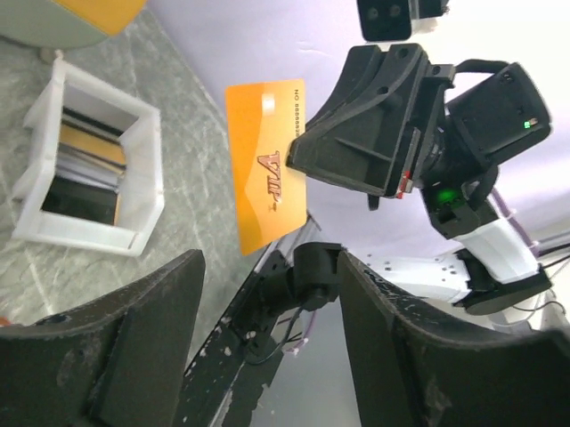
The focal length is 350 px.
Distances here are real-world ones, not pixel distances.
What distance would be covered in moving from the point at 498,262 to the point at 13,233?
1.756ft

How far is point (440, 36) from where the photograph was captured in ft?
1.984

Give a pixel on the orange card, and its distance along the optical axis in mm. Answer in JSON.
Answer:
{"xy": [265, 160], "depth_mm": 178}

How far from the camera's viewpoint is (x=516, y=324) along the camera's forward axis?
0.569m

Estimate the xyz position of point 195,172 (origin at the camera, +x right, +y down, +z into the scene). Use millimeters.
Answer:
(-144, -71, 570)

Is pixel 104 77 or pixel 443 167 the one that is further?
pixel 104 77

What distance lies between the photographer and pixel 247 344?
0.493m

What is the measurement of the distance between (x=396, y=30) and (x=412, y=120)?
7.2cm

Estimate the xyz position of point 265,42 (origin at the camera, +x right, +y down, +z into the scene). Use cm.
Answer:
(-3.5, -33.2, 66.3)

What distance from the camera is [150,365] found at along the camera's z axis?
0.299 ft

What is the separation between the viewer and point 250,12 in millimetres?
648

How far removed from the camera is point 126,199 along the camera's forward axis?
410 millimetres

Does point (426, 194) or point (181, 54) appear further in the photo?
point (181, 54)

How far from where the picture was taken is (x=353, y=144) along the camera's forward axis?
8.46 inches

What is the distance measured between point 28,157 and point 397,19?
38.0 centimetres

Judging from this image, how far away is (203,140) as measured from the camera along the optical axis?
62.2 centimetres

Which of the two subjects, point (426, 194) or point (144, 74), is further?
point (144, 74)
